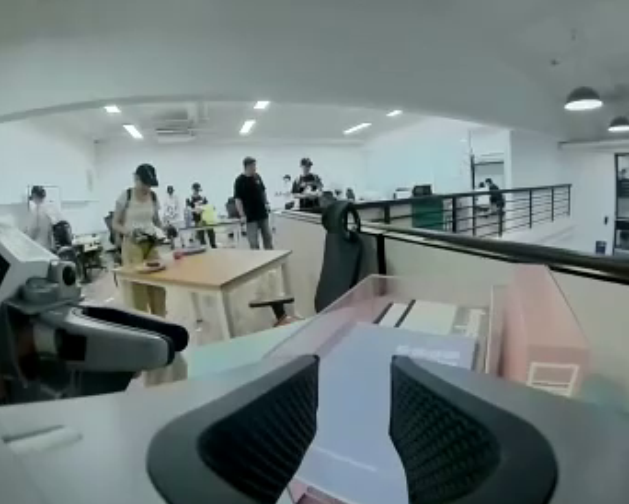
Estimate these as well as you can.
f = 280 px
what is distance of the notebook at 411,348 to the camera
Its depth is about 1.2 feet.
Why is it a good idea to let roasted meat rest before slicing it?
Resting lets the juices settle back into the meat, so fewer run out when it's cut.
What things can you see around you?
I can see a clear container with flat items in it, a pink box-like object, a wooden-topped table, several people, a black railing, ceiling lights and part of a robot arm.
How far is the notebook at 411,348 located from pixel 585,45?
approx 15.3 feet
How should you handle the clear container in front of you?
Grip its edge gently and keep it level
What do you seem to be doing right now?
Reaching toward items in a clear container
